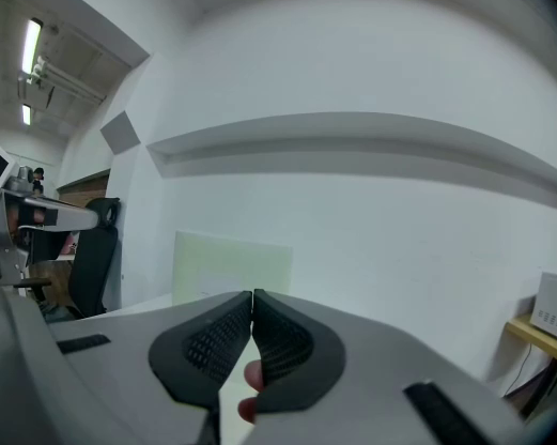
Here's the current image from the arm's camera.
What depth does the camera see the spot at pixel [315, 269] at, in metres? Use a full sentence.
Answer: The spot at pixel [315, 269] lies at roughly 0.579 metres from the camera.
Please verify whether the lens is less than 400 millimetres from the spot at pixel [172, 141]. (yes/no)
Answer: no
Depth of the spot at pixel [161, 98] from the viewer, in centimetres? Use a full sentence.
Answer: The spot at pixel [161, 98] has a depth from the camera of 65.8 centimetres.
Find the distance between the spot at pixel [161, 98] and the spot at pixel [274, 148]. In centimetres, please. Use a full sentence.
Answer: The 3D distance between the spot at pixel [161, 98] and the spot at pixel [274, 148] comes to 78.7 centimetres.
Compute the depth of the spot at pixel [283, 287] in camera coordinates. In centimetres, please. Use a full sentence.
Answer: The range from the camera to the spot at pixel [283, 287] is 26.8 centimetres.
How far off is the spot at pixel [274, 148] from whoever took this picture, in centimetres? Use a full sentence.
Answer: The camera is separated from the spot at pixel [274, 148] by 64.9 centimetres.
